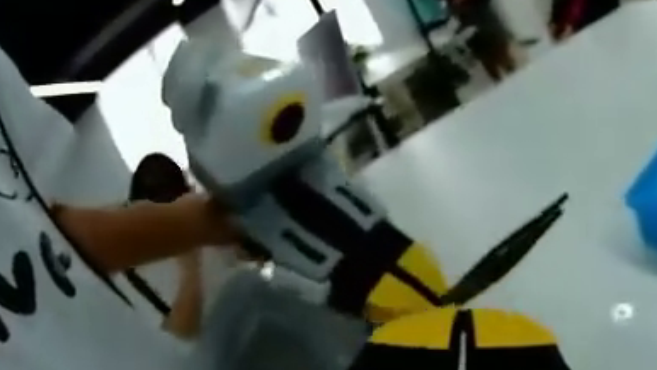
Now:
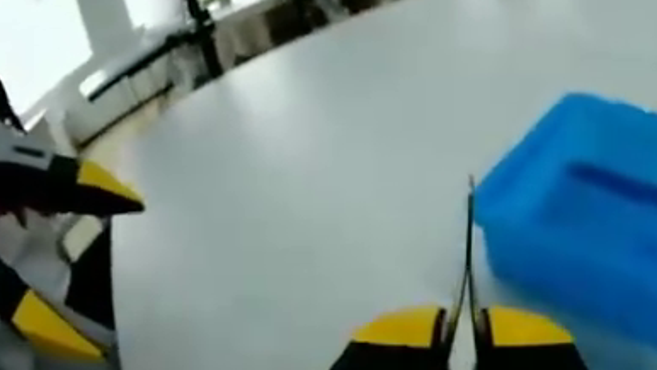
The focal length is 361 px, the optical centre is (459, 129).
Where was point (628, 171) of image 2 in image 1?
out of view
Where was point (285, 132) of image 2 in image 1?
[487, 179]
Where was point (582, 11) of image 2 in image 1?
out of view
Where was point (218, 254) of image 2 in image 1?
[463, 262]
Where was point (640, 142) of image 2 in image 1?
out of view
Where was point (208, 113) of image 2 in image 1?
[409, 173]
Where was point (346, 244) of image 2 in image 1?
[555, 240]
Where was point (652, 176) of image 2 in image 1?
out of view
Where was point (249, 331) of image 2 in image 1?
[499, 299]
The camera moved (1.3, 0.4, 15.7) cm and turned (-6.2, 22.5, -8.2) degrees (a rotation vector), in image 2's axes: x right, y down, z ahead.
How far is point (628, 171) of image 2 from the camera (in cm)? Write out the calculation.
In image 1: out of view, so can't triangulate
Depth ≈ 22.1 cm
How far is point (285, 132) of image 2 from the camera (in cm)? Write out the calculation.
In image 1: (487, 179)
Lens distortion: too large to triangulate
Depth ≈ 34.8 cm
